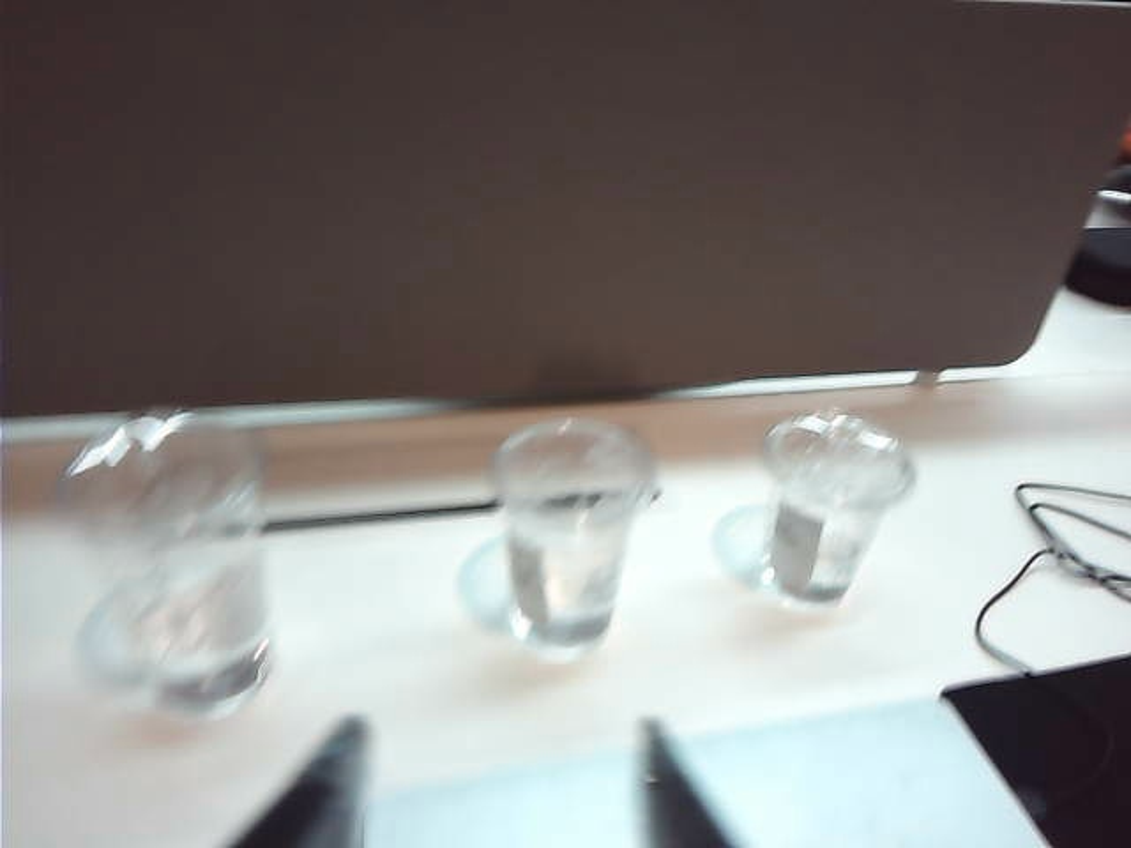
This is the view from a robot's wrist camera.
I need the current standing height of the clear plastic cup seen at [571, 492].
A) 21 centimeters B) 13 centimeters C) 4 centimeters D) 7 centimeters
B) 13 centimeters
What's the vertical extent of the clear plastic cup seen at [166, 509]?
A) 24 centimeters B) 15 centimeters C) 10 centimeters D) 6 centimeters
B) 15 centimeters
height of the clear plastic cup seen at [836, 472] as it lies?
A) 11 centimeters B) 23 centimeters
A) 11 centimeters
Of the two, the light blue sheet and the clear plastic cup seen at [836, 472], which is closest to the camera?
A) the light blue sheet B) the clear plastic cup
A) the light blue sheet
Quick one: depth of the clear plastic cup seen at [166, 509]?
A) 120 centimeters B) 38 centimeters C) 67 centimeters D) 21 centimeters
B) 38 centimeters
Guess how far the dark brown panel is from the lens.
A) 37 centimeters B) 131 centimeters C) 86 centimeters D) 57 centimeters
D) 57 centimeters
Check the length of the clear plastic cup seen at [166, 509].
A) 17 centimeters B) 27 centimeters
A) 17 centimeters
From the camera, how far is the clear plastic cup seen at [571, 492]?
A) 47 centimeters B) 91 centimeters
A) 47 centimeters
